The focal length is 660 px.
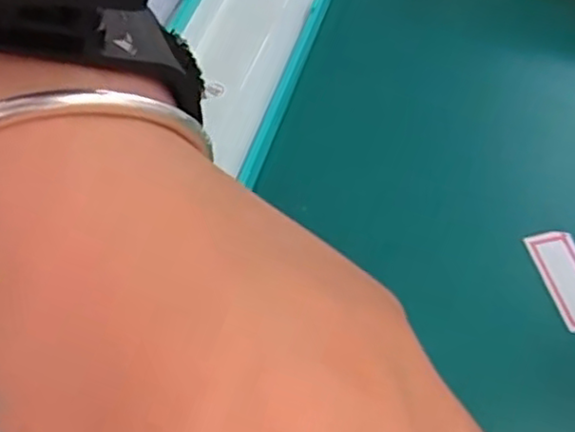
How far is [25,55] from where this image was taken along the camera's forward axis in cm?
14.1

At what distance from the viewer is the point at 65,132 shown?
135 millimetres

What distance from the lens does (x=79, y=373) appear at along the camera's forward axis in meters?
0.112

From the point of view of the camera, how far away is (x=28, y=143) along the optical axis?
0.134m

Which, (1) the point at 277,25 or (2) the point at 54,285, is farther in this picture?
(1) the point at 277,25

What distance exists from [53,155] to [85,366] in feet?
0.147

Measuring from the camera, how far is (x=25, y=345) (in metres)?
0.118

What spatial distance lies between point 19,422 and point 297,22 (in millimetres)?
257

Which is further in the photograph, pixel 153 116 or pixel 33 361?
pixel 153 116

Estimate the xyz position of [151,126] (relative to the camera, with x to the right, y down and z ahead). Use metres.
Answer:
(-0.030, -0.020, 0.146)

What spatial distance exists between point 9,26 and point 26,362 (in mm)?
66

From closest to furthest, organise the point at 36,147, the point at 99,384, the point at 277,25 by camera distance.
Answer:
the point at 99,384 < the point at 36,147 < the point at 277,25

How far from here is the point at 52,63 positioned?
144mm

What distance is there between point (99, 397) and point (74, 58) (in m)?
0.074

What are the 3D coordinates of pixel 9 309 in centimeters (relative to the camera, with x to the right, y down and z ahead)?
(-5.0, 1.7, 12.1)

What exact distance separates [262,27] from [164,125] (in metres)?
0.205

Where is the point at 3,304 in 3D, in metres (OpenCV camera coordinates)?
(-0.052, 0.016, 0.122)

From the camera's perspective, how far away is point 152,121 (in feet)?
0.479

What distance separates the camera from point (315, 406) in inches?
4.07

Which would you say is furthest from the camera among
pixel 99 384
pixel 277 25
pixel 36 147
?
pixel 277 25

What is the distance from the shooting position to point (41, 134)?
13.4cm

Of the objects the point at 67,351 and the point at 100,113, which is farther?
the point at 100,113
